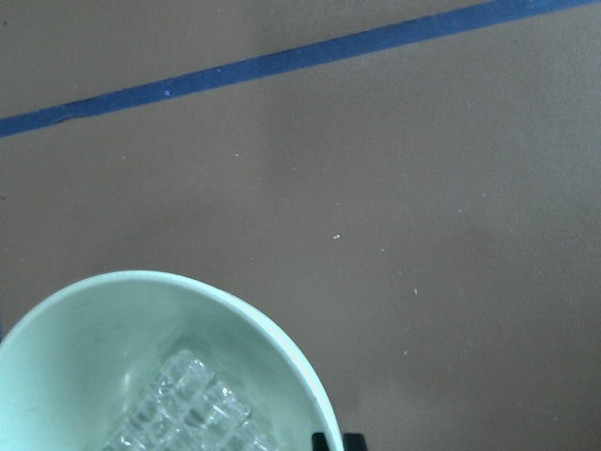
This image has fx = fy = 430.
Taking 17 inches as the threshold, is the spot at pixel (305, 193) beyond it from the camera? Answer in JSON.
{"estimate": false}

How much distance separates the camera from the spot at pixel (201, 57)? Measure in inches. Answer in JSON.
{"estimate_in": 8.2}

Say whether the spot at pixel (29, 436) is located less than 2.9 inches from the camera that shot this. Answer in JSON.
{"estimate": false}

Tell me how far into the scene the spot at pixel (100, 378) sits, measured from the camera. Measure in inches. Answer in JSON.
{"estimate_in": 7.1}

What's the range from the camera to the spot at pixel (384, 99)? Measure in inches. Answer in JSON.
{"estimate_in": 7.4}

